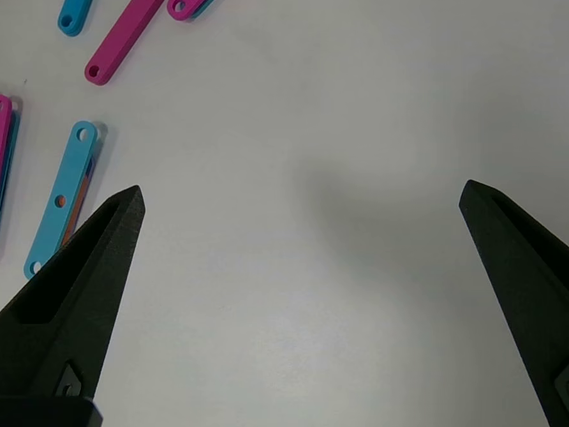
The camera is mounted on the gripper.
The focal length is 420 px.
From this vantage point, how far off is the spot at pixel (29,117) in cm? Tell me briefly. The depth is 31.5 cm.
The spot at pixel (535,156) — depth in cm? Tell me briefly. It's roughly 23.7 cm from the lens.
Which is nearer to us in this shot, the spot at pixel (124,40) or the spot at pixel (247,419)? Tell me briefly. The spot at pixel (247,419) is nearer.
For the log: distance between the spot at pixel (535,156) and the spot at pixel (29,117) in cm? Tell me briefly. Roughly 35.1 cm in a straight line.
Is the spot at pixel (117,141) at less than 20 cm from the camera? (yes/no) No
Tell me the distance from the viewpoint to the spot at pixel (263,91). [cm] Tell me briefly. It's 27.5 cm away.
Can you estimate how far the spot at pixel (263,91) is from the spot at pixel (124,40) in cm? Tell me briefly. It comes to 11.0 cm.
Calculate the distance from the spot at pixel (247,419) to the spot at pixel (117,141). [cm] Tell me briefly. About 20.8 cm.
